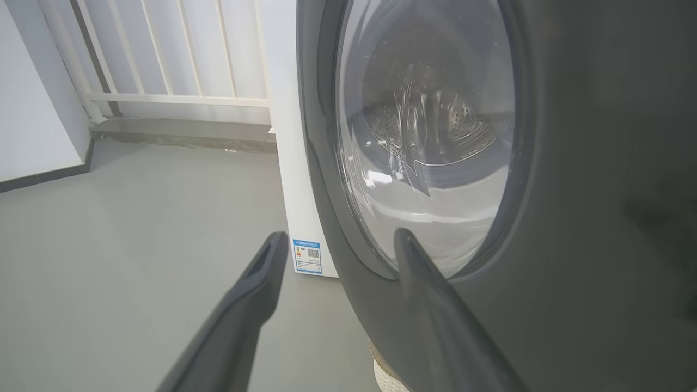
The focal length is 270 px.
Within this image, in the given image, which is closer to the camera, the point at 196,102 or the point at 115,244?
the point at 115,244

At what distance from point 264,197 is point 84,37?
3.754ft

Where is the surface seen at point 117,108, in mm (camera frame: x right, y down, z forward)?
(-1177, -431, 1347)

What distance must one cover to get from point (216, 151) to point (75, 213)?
0.565m

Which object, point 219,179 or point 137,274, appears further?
point 219,179

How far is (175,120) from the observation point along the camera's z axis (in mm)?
1352

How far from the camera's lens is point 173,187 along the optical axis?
39.51 inches

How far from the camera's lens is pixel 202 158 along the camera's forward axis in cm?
121.2

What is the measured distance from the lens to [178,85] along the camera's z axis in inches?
47.21

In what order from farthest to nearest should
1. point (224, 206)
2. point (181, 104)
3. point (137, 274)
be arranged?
point (181, 104)
point (224, 206)
point (137, 274)

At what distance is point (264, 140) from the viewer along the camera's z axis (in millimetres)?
1180

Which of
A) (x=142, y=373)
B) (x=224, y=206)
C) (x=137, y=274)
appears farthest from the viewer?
(x=224, y=206)

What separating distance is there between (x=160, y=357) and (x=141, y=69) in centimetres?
124.5

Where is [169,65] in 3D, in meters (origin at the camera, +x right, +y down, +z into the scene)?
(-0.776, -0.554, 1.152)

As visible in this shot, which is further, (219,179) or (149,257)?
(219,179)

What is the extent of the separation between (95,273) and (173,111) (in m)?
0.930

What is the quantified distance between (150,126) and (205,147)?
12.67 inches

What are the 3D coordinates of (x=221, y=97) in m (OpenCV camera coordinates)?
(-0.561, -0.421, 1.198)

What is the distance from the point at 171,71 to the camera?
1.166 metres

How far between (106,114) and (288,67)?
1.494m

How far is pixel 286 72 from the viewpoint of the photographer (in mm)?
413

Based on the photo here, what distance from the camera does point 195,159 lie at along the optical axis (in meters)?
1.201

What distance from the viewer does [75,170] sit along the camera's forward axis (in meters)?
1.076
